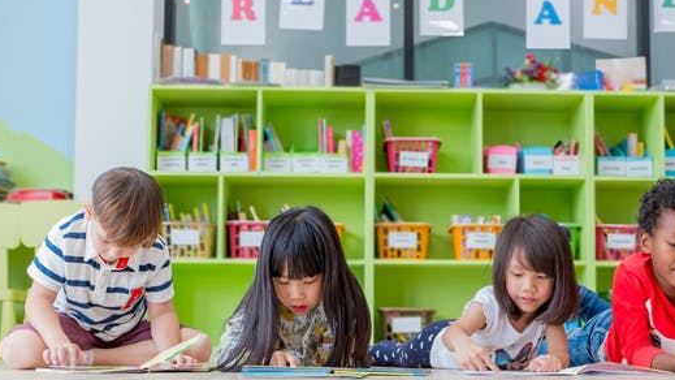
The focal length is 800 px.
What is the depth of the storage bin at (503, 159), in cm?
329.5
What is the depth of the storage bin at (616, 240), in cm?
324.6
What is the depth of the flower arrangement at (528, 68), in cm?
337.9
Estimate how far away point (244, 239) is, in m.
3.180
